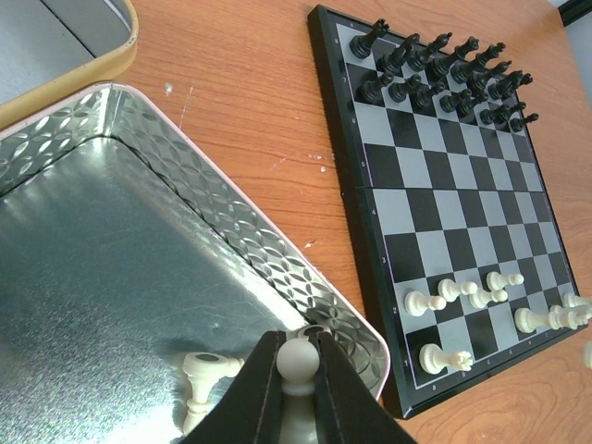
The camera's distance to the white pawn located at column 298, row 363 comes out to 3.3 inches.
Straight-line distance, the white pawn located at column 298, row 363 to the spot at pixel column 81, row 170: 5.3 inches.
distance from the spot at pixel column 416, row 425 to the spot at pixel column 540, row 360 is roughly 6.9 inches
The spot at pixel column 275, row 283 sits 7.6 inches from the camera.
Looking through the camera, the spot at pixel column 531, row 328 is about 11.2 inches away.
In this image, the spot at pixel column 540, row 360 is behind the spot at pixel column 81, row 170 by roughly 6.6 inches.
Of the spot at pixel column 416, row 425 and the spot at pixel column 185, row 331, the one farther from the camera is the spot at pixel column 416, row 425.
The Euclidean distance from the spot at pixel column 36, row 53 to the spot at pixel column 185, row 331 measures 5.7 inches.
